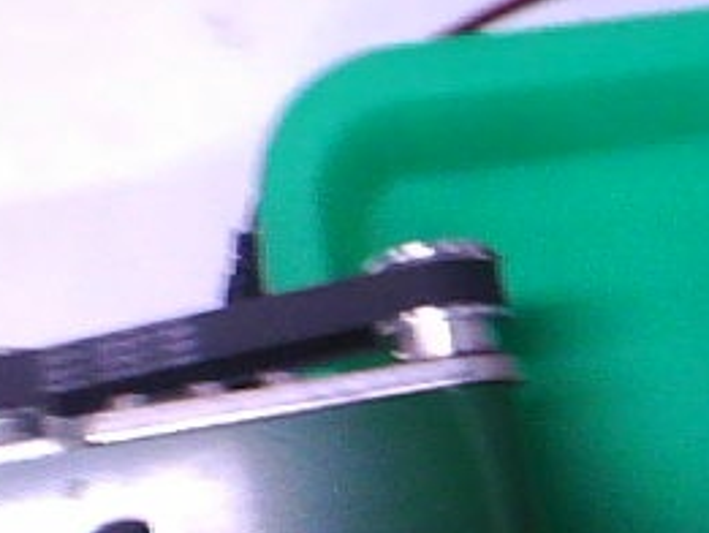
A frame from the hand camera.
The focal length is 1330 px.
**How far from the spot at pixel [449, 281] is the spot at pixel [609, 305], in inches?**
~3.1 inches

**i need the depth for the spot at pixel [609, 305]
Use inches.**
Approximately 12.3 inches.

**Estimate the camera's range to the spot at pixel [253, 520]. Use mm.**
I'd say 239 millimetres.

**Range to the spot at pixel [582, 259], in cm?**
That's 31.5 centimetres.

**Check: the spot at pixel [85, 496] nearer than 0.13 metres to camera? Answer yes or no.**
No.

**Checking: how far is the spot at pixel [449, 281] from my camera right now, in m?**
Roughly 0.248 metres.

